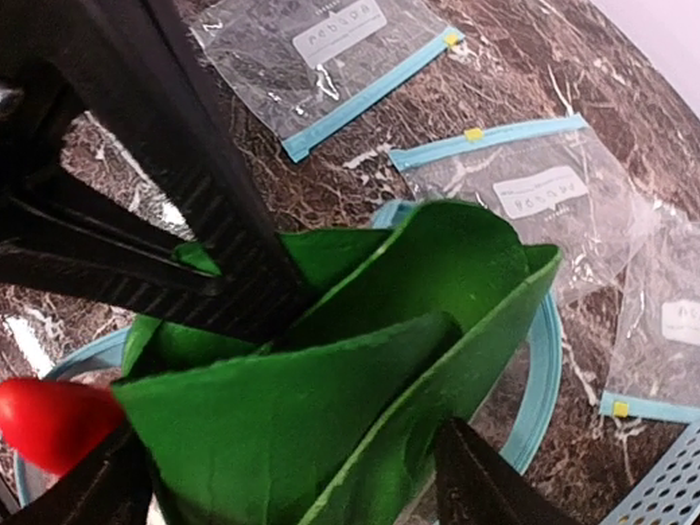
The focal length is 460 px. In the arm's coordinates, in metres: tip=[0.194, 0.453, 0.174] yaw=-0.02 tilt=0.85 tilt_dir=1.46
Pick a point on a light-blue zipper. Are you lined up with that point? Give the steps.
Light-blue zipper: pixel (416, 156)
Where the gripper would land if lowered straight down: (293, 444)
Offset right in the image ≈ 0.102 m
Offset up in the image ≈ 0.167 m
Image right, in the arm's axes = (cos(yaw), sin(yaw)) = (cos(-0.02), sin(-0.02)) = (1.000, -0.020)
Image up, in the arm's axes = (-sin(yaw), cos(yaw)) = (0.020, 1.000)
Move = offset right × image right + offset up × image up = 0.102 × (1.000, -0.020) + 0.167 × (0.020, 1.000) = (0.105, 0.165) m
Target = tip + move = (0.194, 0.453) + (0.105, 0.165) = (0.299, 0.618) m
Length of the move = √(0.105² + 0.165²) = 0.196 m
Lined up (within 0.02 m)? 0.196 ≥ 0.02, so no
